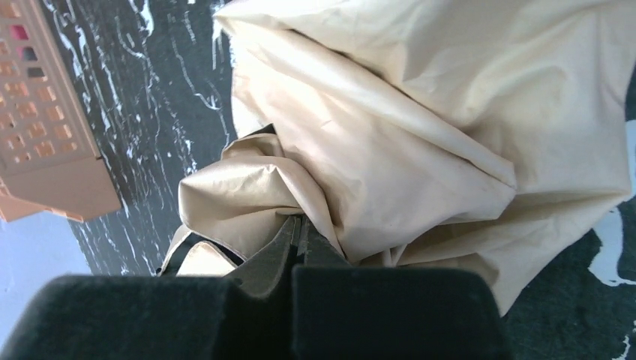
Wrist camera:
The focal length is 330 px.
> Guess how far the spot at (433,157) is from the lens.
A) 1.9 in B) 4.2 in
B) 4.2 in
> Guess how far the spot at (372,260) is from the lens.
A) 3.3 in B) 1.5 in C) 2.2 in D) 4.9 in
D) 4.9 in
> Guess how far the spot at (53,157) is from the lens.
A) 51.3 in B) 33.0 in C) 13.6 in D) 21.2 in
C) 13.6 in
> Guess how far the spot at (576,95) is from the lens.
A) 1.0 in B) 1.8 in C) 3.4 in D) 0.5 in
C) 3.4 in
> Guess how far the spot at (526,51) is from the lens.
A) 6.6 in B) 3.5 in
B) 3.5 in
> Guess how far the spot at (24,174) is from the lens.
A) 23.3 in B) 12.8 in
B) 12.8 in
